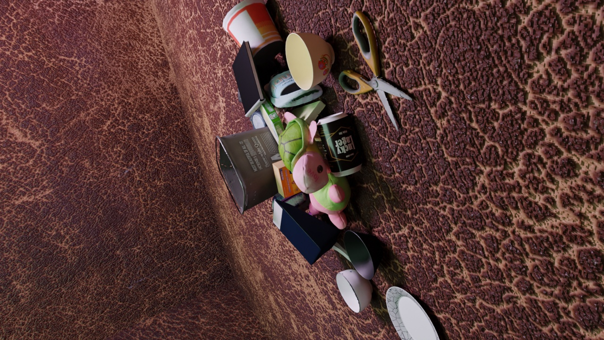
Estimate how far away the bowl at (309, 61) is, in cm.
90.5
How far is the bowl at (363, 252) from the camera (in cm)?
102.7
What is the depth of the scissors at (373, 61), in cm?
78.9
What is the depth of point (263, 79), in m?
1.18
